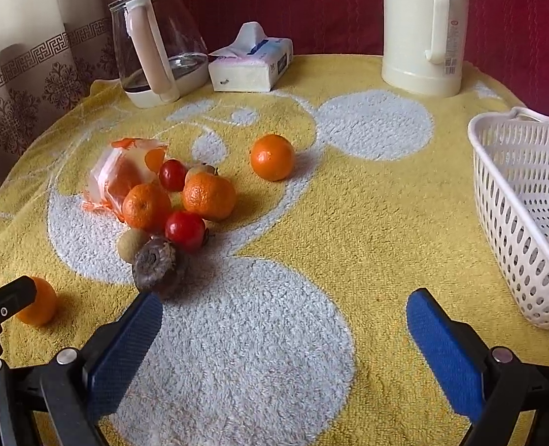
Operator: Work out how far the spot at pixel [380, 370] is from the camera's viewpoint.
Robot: 139 millimeters
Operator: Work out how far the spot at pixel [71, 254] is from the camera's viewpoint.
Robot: 223 millimeters
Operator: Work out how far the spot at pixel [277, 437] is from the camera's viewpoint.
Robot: 121 millimeters
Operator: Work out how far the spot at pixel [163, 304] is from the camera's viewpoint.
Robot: 184 millimeters
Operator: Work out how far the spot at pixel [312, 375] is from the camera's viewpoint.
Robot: 143 millimeters
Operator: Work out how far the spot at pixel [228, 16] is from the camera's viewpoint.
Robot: 795 millimeters
